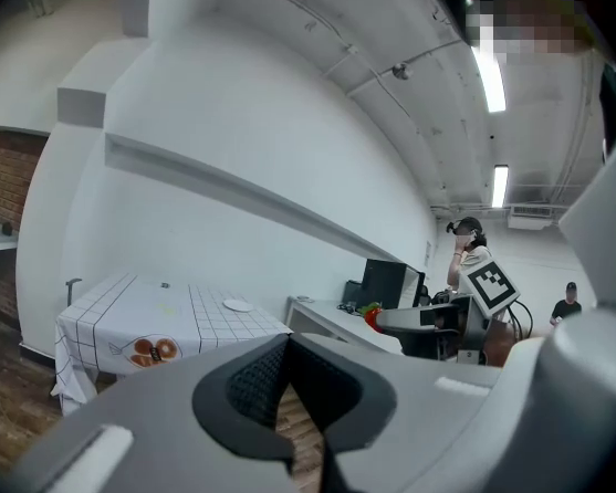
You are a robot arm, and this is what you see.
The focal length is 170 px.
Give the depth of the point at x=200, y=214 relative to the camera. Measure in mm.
924 millimetres

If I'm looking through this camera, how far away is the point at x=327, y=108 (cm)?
140.1 centimetres

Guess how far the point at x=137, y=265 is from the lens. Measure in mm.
689 millimetres

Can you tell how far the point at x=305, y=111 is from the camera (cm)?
123.4 centimetres

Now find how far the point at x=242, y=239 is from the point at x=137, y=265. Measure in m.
0.697 metres

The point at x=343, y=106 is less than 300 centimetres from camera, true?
yep

